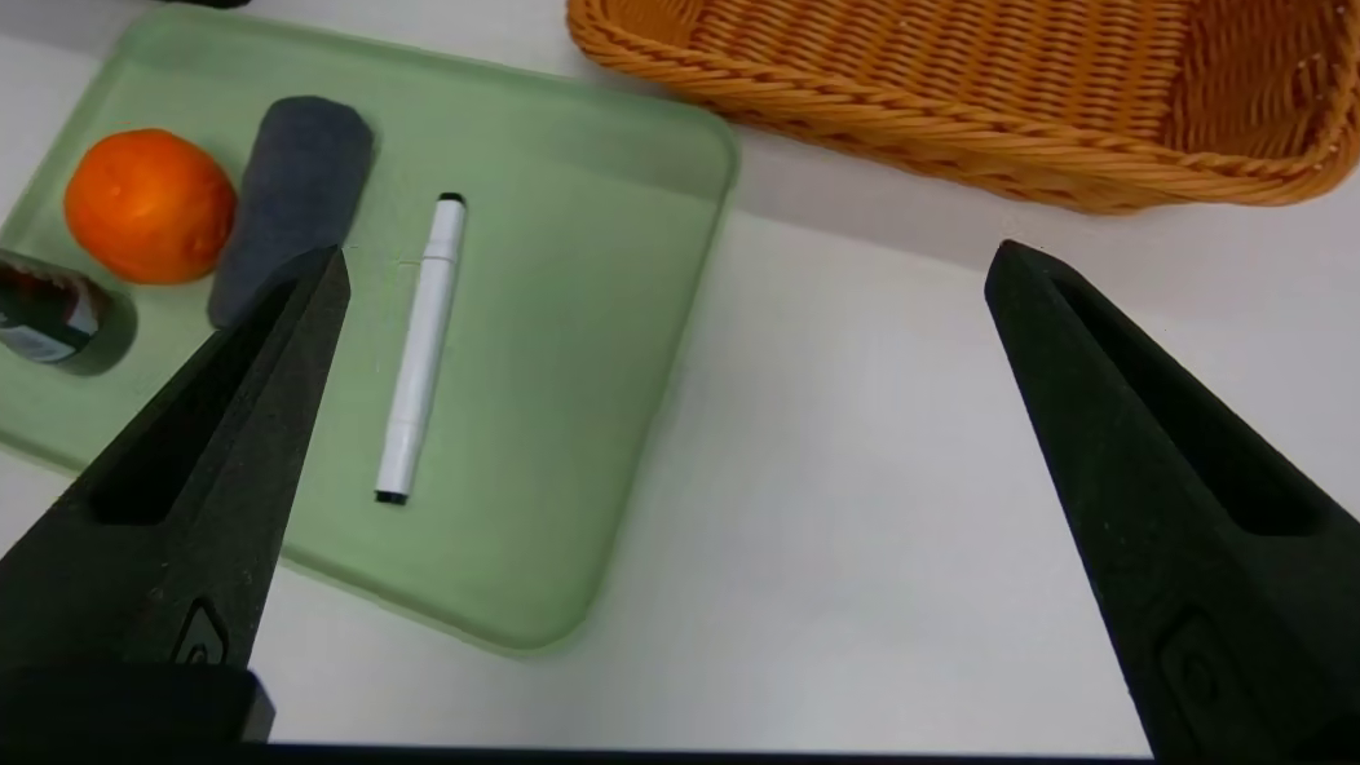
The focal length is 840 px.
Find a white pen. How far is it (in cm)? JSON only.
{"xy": [433, 295], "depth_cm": 39.6}
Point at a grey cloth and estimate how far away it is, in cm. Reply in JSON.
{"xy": [312, 153], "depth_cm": 40.0}
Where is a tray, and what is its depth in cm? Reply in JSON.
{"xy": [588, 168], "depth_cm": 42.3}
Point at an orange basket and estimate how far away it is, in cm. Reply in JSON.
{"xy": [1054, 17], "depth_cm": 40.7}
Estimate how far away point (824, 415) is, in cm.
36.3
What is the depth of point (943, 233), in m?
0.384
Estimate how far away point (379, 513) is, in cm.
37.7
